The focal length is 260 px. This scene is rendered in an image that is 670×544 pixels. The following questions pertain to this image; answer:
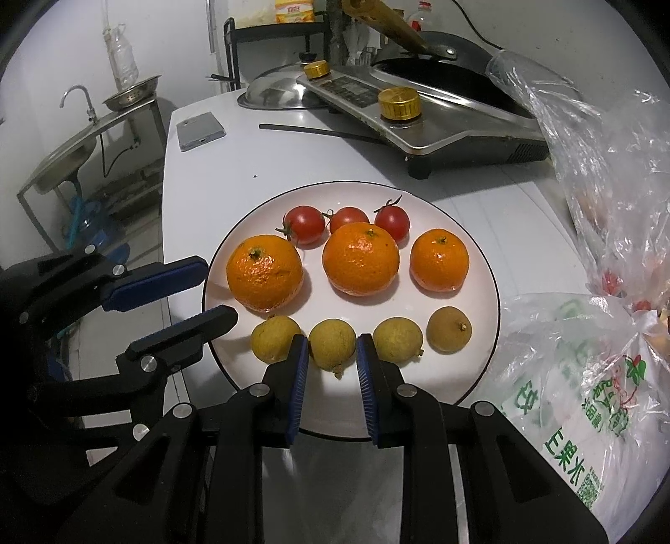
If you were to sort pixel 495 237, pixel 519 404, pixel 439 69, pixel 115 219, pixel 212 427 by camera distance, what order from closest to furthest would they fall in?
pixel 212 427
pixel 519 404
pixel 495 237
pixel 439 69
pixel 115 219

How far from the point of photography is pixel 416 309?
0.514 feet

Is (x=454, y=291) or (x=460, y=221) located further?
(x=460, y=221)

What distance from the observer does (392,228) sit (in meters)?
0.173

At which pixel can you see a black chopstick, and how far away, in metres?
(318, 132), 0.324 metres

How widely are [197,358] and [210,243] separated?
0.427 ft

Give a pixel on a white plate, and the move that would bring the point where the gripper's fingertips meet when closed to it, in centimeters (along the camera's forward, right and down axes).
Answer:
[438, 373], offset (-0.4, 5.8, 1.8)

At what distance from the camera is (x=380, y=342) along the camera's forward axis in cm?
12.5

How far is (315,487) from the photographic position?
9.9cm

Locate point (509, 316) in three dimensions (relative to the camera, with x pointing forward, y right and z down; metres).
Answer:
(0.143, 0.121, 0.029)

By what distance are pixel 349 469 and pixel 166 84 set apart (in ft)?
5.285

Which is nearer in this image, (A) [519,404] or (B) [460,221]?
(A) [519,404]

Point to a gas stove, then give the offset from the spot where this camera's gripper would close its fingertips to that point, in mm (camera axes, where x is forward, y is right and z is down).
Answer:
(423,113), offset (69, 86, -187)

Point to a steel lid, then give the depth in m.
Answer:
[277,94], 0.437 m

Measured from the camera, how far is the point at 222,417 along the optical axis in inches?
2.49

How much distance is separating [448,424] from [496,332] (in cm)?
7.6

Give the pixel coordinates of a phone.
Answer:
(200,131)

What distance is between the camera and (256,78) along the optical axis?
446 mm

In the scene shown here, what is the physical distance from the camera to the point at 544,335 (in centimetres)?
12.9

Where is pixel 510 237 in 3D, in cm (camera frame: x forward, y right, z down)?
(21.0, 17.9, -3.6)

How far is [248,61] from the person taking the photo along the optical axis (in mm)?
788

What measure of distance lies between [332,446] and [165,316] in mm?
1033
